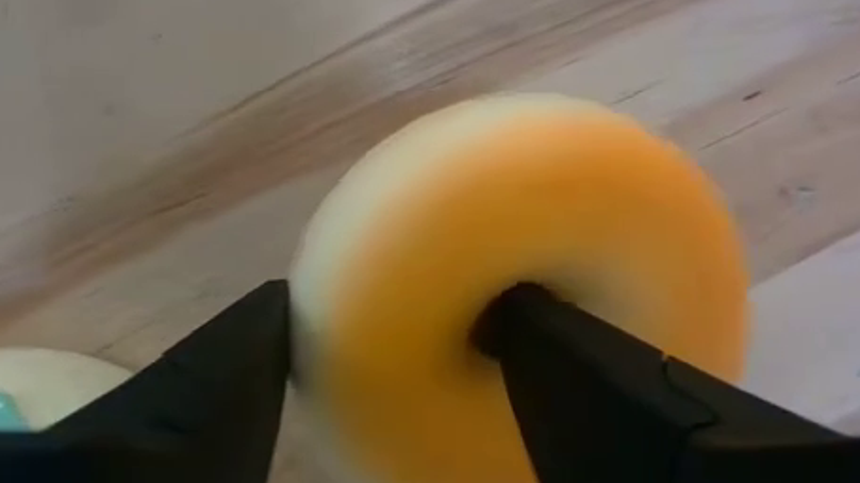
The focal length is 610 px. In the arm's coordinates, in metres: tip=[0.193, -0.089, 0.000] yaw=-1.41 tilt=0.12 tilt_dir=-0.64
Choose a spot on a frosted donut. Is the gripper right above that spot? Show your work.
Frosted donut: at (521, 189)
Going straight down, the gripper lands at: (397, 300)
Error right in the image ≈ 0.015 m
Error up in the image ≈ 0.024 m
Image right, in the arm's axes = (cos(yaw), sin(yaw)) = (cos(-1.41), sin(-1.41)) = (0.160, -0.987)
Image up, in the arm's axes = (-sin(yaw), cos(yaw)) = (0.987, 0.160)
Move = error right * image right + error up * image up = 0.015 * (0.160, -0.987) + 0.024 * (0.987, 0.160) = (0.026, -0.011) m
Target = tip + move = (0.193, -0.089) + (0.026, -0.011) = (0.219, -0.100) m
Distance to move = sqrt(0.026^2 + (-0.011)^2) = 0.028 m
Lined up (within 0.02 m)? 0.028 >= 0.02, so no
